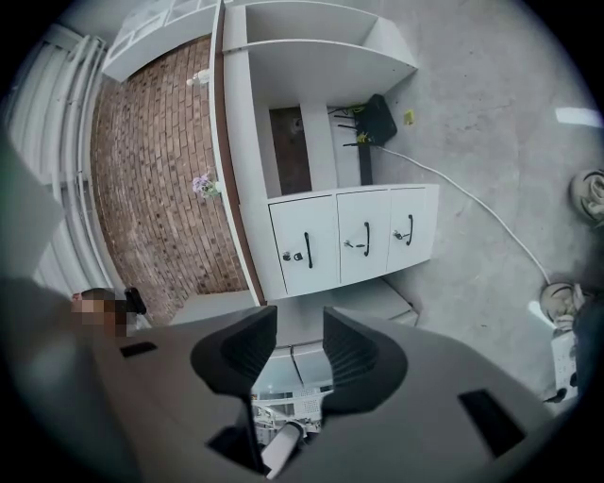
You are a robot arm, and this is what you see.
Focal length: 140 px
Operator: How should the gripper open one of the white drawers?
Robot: Grip its dark handle firmly and pull it straight out, away from the front of the unit.
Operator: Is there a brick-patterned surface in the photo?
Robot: Yes, there is a brown brick-patterned surface on the left side.
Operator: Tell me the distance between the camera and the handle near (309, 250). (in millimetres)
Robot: 401
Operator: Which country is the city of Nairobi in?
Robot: Kenya
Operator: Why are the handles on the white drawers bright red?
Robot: The handles aren't red; they are black.
